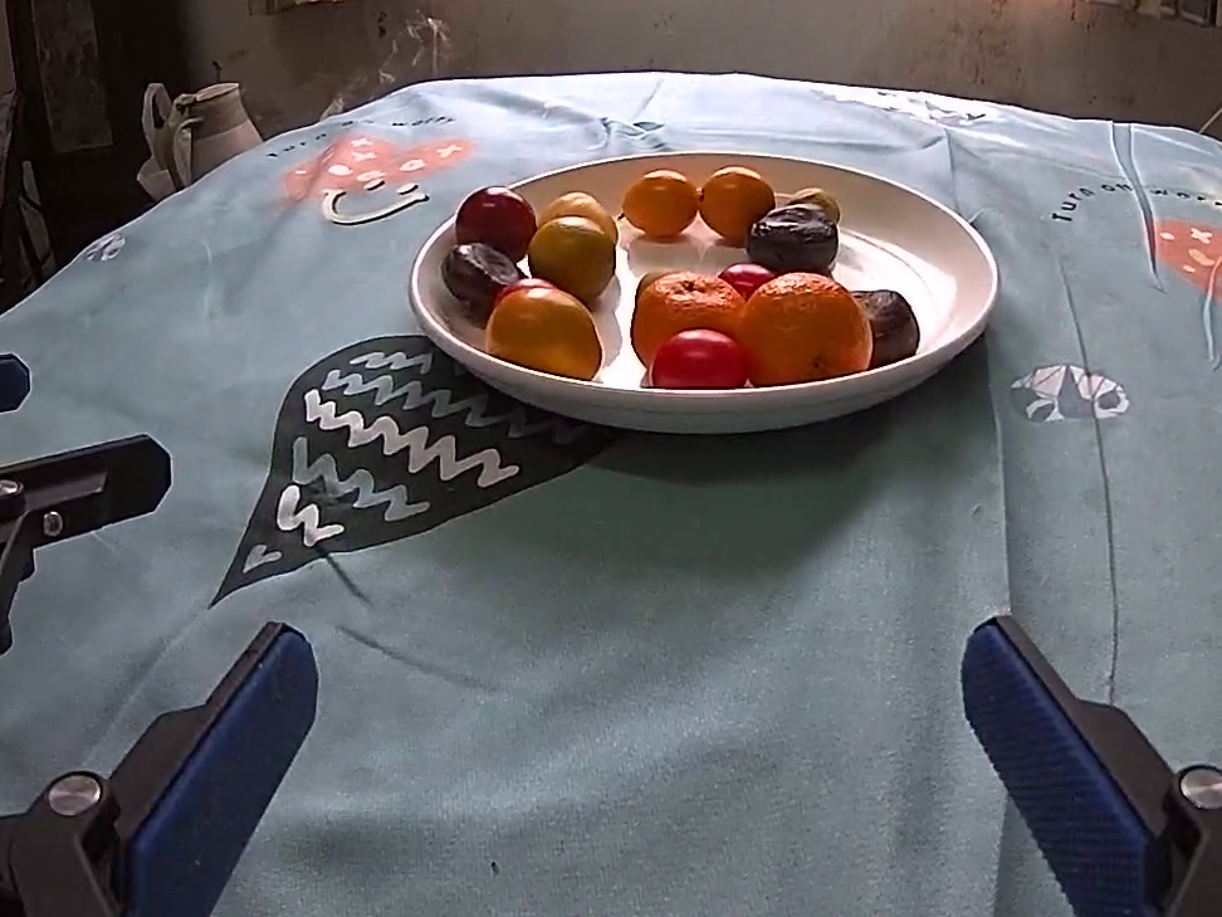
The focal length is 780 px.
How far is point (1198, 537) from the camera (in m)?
0.19
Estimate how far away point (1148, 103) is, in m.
0.90
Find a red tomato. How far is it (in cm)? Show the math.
Position in the image: (693, 361)
Opposite edges: (653, 359), (746, 359)
Apparent size = 746 − 653 = 93 px
Real size ≈ 3.0 cm
Distance = focal length × real size ÷ apparent size = 780 × 3.0 ÷ 93 = 25.2 cm
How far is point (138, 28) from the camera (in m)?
1.20
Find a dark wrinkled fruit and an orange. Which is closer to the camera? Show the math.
Dark wrinkled fruit: pixel (791, 242), depth ≈ 34.0 cm
Orange: pixel (805, 327), depth ≈ 24.2 cm
Depths: 24.2 < 34.0
Closer: orange
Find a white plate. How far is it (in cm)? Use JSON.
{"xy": [903, 242], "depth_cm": 35.8}
